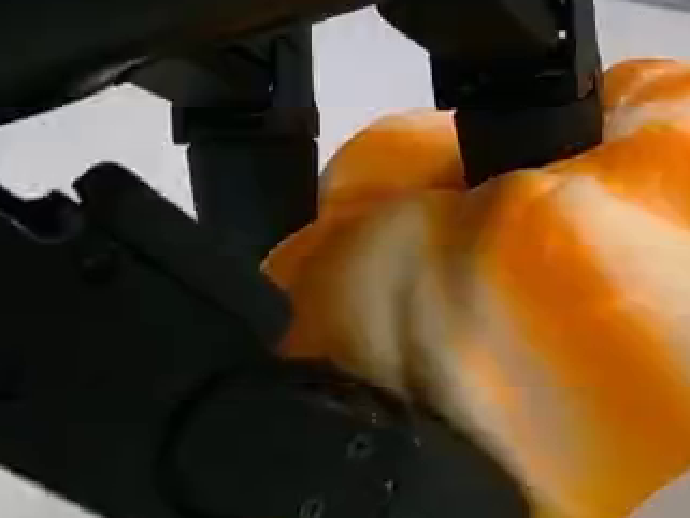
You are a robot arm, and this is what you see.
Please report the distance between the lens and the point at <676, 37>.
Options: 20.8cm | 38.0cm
38.0cm
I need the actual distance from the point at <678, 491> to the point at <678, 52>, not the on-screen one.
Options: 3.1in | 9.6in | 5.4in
9.6in
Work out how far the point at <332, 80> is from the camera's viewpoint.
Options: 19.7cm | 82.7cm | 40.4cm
40.4cm
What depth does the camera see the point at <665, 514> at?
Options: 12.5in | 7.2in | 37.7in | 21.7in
7.2in
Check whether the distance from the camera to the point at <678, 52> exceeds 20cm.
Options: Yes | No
Yes
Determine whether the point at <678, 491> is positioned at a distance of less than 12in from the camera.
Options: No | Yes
Yes
